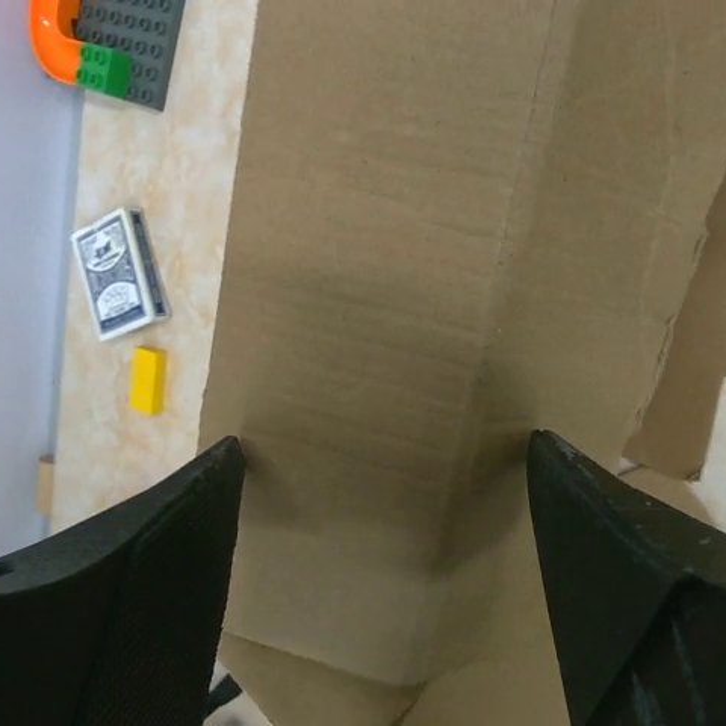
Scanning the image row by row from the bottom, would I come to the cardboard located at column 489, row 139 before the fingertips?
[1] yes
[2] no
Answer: 2
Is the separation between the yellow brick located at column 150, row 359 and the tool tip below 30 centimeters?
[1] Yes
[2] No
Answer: 2
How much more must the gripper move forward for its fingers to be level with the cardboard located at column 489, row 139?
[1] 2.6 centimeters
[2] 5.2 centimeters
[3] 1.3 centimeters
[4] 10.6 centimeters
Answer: 1
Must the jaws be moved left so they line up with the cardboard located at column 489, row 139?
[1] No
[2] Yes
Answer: 1
